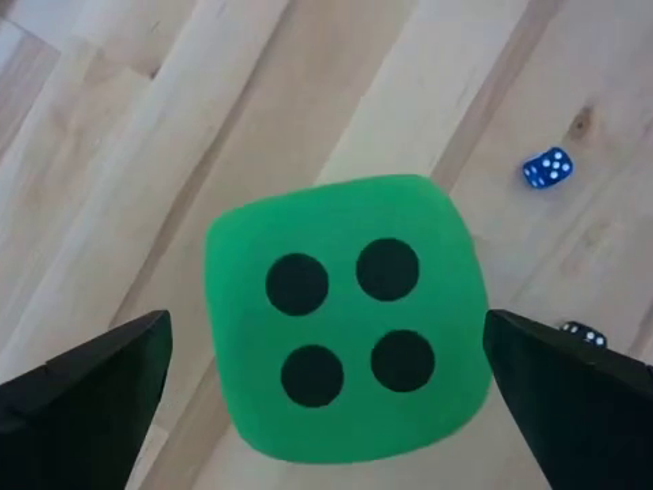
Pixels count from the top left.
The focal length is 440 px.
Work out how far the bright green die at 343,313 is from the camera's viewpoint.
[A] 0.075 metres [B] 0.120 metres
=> B
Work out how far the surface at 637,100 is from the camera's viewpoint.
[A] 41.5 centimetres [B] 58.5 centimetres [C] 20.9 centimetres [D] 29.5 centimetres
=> C
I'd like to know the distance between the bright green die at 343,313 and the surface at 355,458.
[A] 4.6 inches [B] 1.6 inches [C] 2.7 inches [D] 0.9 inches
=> B
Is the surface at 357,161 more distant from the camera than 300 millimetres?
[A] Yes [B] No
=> B
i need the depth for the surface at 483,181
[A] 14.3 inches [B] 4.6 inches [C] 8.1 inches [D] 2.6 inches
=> C
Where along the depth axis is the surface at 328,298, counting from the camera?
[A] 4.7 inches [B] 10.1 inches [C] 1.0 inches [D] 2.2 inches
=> A
